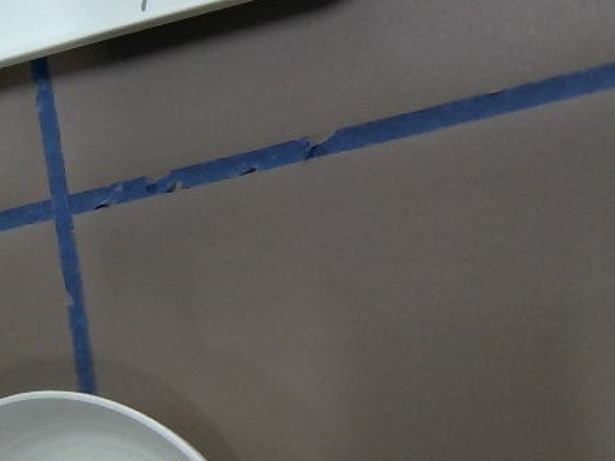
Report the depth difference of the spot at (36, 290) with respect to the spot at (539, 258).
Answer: approx. 63 millimeters
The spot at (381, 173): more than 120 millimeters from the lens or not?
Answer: yes
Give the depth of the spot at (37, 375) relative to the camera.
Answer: approx. 320 millimeters
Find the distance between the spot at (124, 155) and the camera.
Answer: approx. 313 millimeters
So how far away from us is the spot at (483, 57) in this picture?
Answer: approx. 270 millimeters
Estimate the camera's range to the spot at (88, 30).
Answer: approx. 310 millimeters
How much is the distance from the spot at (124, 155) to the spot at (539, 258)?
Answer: approx. 192 millimeters
